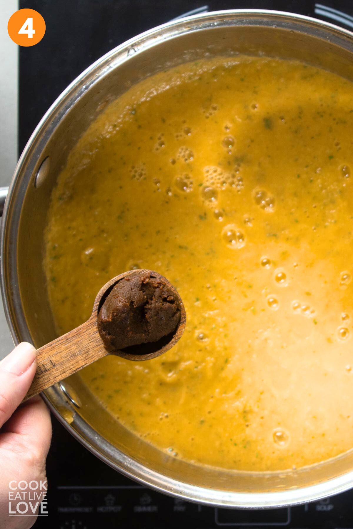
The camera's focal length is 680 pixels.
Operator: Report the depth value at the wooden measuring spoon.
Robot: 35.3cm
